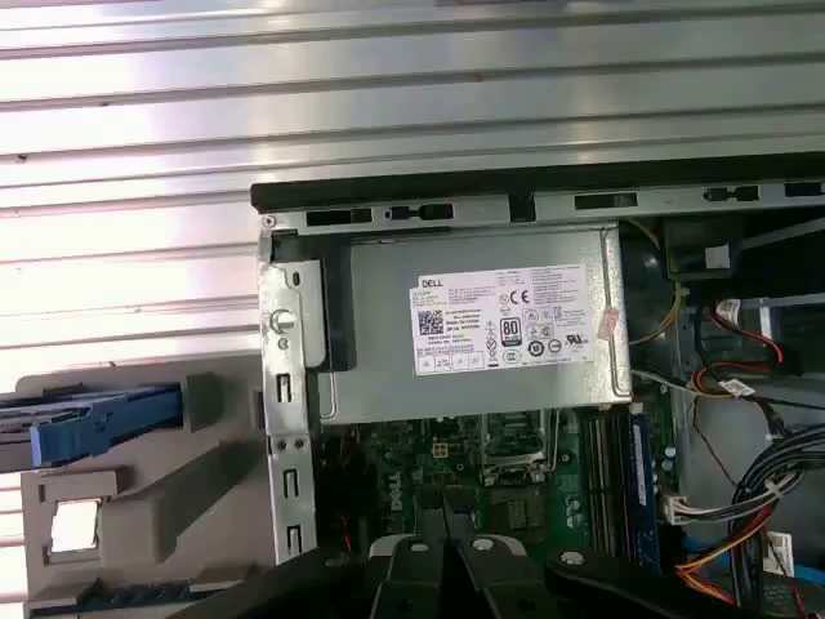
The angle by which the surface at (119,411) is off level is 87°.
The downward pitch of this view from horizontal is 86°.
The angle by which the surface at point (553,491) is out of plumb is 87°.
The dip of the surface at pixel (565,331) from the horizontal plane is 1°.
